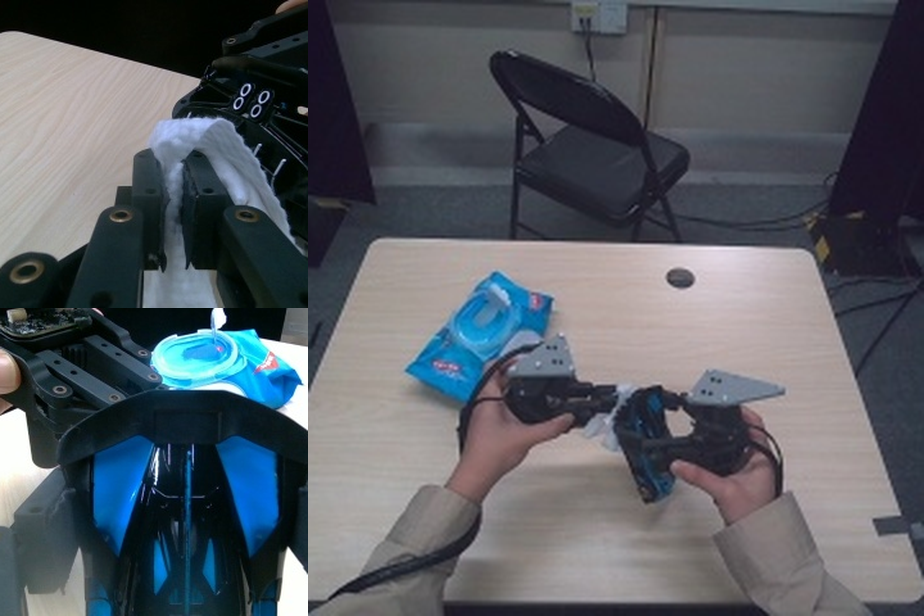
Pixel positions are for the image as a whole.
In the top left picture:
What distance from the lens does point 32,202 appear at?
0.230 m

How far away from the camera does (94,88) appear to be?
1.277 feet

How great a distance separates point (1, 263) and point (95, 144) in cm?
14.7

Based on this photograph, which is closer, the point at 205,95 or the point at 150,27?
the point at 205,95

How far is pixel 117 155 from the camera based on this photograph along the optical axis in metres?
0.290

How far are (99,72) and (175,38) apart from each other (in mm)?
431

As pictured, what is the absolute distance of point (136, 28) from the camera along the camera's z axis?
823 mm

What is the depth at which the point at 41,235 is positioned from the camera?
0.209m

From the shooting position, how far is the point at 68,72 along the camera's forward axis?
16.17 inches

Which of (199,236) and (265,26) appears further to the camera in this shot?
(265,26)

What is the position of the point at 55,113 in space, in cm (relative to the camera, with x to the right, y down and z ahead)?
(-11.8, -4.9, 32.9)

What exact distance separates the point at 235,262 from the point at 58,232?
18.0 cm

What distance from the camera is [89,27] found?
903 mm

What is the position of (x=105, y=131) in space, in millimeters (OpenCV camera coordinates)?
(-56, -26, 318)

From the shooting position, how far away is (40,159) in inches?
10.57

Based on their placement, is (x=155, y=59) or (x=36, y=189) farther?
(x=155, y=59)

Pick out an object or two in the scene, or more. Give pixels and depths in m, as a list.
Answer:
- folded white wipe (209, 148): 0.100 m

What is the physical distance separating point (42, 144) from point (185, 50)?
0.608m
